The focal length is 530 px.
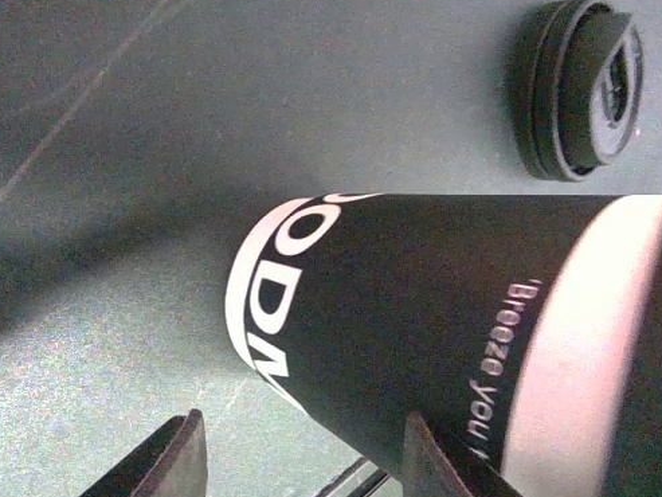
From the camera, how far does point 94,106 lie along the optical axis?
0.117 m

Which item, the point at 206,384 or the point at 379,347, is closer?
the point at 379,347

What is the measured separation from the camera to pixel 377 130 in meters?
0.188

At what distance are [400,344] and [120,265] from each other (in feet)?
0.240

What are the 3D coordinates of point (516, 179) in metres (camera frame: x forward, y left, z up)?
(0.269, -0.093, 0.035)

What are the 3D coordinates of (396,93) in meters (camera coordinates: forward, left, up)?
(0.193, -0.024, 0.056)

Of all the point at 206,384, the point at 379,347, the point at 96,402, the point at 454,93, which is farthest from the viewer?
the point at 454,93

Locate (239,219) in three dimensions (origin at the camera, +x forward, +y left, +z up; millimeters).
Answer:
(152, 27, 8)

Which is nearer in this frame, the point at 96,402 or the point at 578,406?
the point at 578,406

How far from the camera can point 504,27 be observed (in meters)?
0.237

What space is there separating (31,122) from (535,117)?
21.0 cm

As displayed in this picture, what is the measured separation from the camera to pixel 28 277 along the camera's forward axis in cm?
11.3

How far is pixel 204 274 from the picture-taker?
0.147 metres

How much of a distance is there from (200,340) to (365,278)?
6.2 cm

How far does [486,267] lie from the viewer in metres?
0.095

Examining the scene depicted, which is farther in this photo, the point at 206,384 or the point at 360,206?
the point at 206,384

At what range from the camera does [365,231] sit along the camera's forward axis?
12.1cm

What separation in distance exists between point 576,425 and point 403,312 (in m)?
0.035

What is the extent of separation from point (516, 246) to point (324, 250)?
4.5 cm

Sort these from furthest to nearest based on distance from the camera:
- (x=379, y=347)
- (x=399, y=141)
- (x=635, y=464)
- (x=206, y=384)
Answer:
(x=399, y=141) → (x=206, y=384) → (x=379, y=347) → (x=635, y=464)

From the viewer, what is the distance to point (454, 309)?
0.094 m

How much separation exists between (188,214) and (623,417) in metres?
0.108

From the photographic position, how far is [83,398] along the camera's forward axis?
0.127 m
